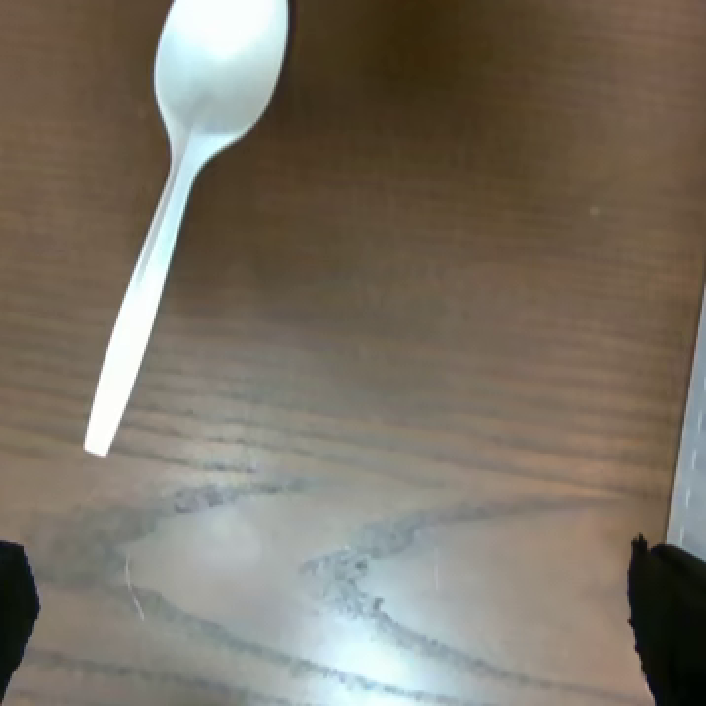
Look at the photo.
The distance separating the spoon at (221, 48) from the fingertips is 16.7 cm.
